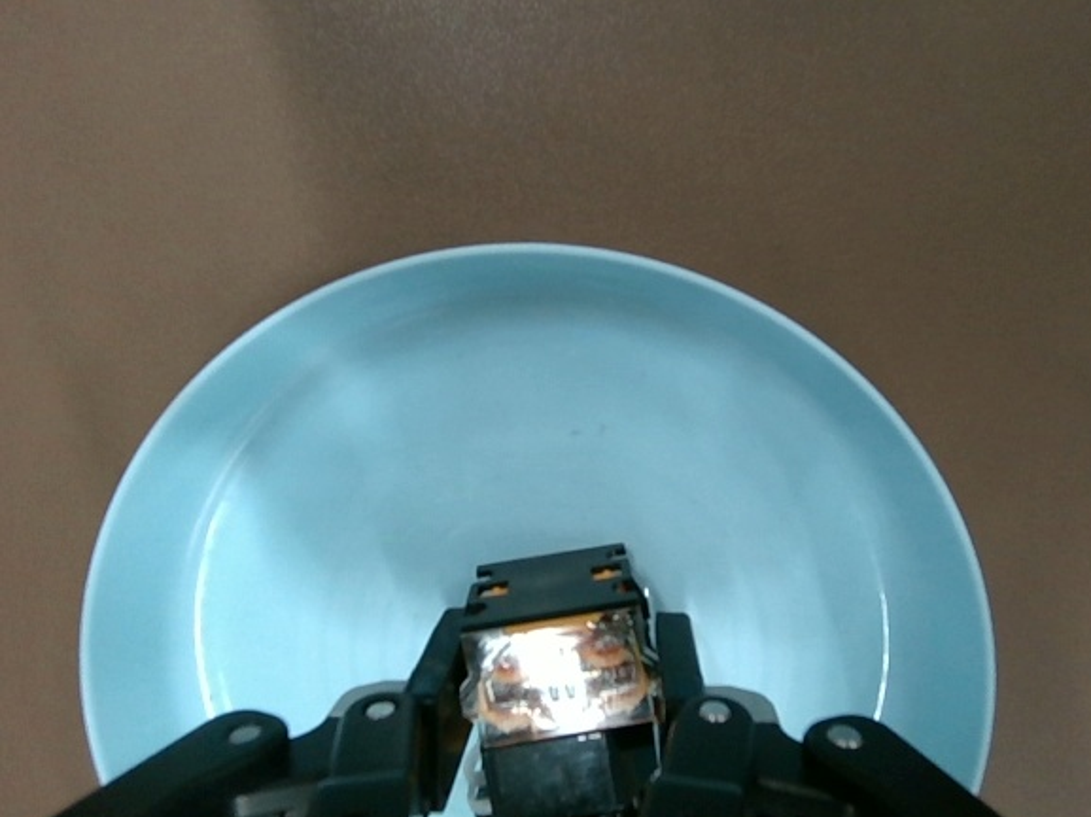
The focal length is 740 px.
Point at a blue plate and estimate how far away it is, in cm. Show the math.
Location: (447, 411)
Edges: (110, 509), (959, 518)
Span in the image = sqrt((959 - 110)^2 + (518 - 509)^2) = 849 px
Real span ≈ 16.9 cm
Distance = focal length * real span / span in the image = 740 * 16.9 / 849 = 14.7 cm
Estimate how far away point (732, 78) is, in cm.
15.0
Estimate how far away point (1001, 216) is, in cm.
15.2
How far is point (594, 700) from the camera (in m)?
0.122
